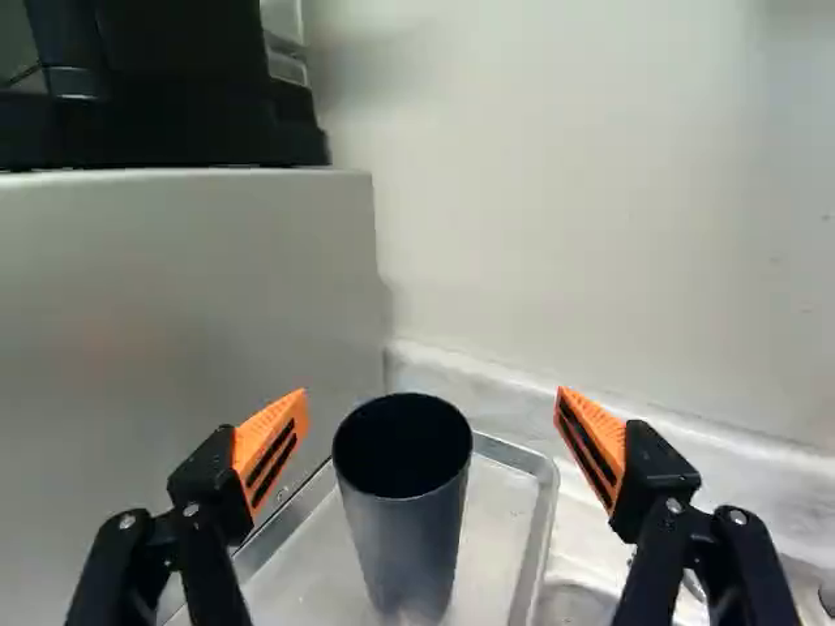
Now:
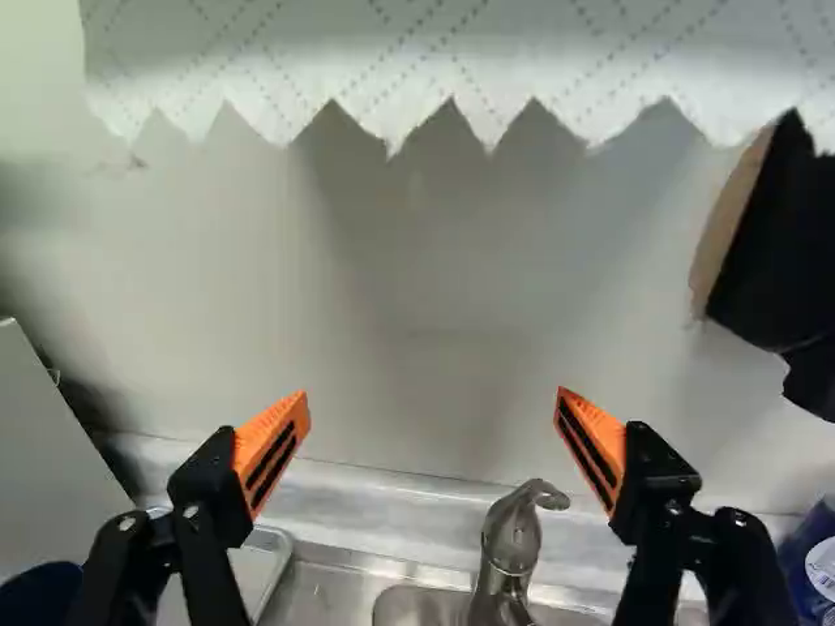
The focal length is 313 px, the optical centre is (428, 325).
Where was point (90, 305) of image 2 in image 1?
[403, 189]
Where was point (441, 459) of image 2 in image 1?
[777, 407]
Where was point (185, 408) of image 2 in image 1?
[453, 309]
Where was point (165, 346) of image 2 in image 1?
[464, 234]
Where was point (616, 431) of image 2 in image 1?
moved
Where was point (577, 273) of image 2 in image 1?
out of view
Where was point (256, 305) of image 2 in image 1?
[604, 180]
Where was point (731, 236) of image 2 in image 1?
out of view
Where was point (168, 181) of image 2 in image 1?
[563, 32]
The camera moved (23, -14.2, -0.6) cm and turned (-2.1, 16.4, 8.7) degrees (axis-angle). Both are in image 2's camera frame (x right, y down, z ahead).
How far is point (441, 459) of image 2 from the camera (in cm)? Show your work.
In image 1: (777, 407)
Lens distortion: too large to triangulate
Depth ≈ 38.2 cm
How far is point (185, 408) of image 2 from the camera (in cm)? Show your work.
In image 1: (453, 309)
Lens distortion: small
Without the rotation = (453, 309) rotated by (2.1, -16.4, -8.7) degrees = (359, 300)
Parallax in x = 359 - 185 = 174 px
Pixels from centre = 359 - 428 = -69 px
Depth = (focal length * move right - pixels from centre * move ahead) / parallax = (313 * 23 - (-69) * (-0.6)) / 174 = (7199 - 41.4) / 174 = 7157.6 / 174 = 41.1 cm
